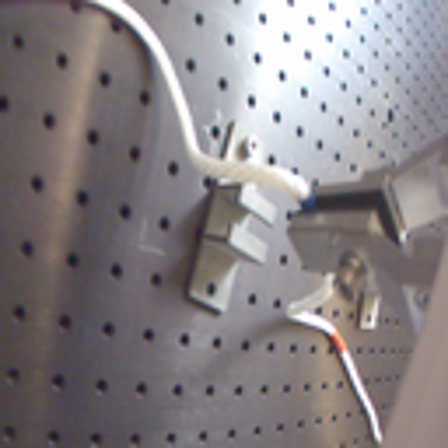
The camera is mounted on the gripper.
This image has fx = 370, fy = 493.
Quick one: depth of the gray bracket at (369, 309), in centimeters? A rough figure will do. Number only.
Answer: 33
